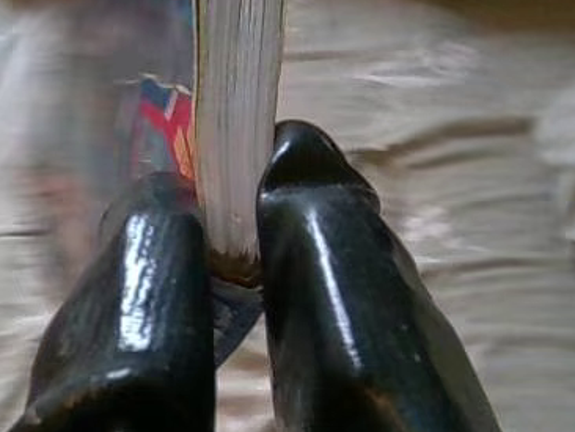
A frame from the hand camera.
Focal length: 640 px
### Let me know the depth of pixel (443,264).
around 0.551 meters

### Who's closer to the camera, pixel (514,164) or the book at pixel (239,73)?
the book at pixel (239,73)

### How far from the camera would you say pixel (260,2) is?
around 0.076 meters

### Need depth of pixel (494,307) from the camera.
around 0.516 meters

### Using depth, how far is the book at pixel (239,73) from pixel (11,311)?
around 0.496 meters

